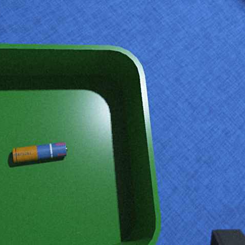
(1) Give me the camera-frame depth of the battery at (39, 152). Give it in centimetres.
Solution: About 29.0 centimetres
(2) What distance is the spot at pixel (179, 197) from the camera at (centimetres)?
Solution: About 33.0 centimetres
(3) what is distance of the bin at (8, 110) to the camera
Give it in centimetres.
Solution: About 30.7 centimetres
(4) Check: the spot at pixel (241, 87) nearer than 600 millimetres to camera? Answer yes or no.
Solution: Yes
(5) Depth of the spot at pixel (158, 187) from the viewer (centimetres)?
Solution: About 32.7 centimetres
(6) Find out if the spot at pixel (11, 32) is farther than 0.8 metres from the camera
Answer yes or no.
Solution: No
